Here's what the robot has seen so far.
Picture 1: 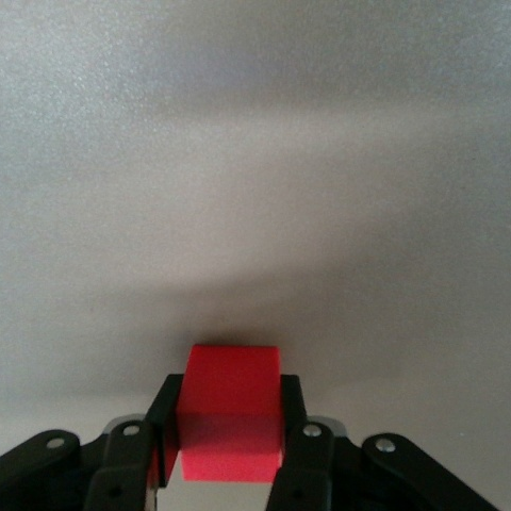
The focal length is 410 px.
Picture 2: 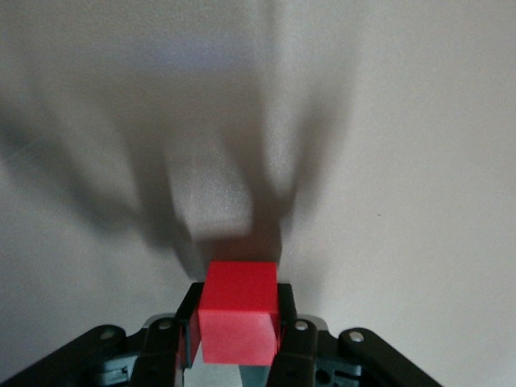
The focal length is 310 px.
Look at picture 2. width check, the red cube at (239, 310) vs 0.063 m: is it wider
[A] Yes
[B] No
B
